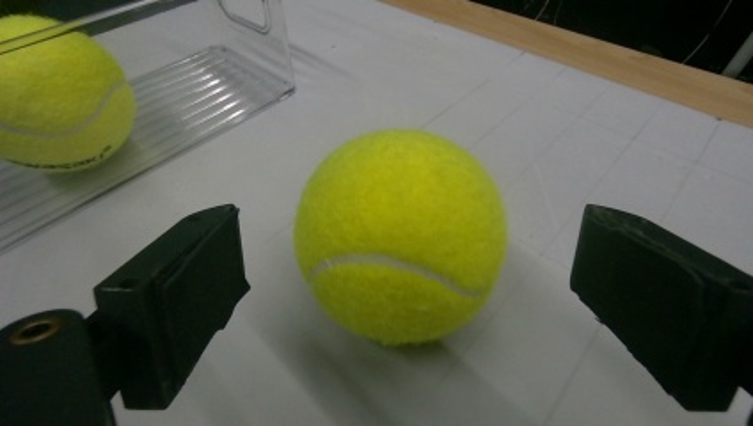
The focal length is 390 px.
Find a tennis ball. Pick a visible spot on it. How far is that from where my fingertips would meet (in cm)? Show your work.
Where the fingertips would meet: at (406, 235), depth ≈ 11.2 cm
Tennis ball: at (400, 233), depth ≈ 9.5 cm
Ahead = object depth - fingertip depth = 9.5 - 11.2 = -1.7 cm
Right of the fingertips ≈ -0.3 cm
Down from the fingertips ≈ -0.1 cm
Distance = √(ahead² + right² + down²) = √((-1.7)² + (-0.3)² + (-0.1)²) = 1.7 cm
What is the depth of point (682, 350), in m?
0.068
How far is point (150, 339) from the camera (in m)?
0.062
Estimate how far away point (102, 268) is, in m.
0.157
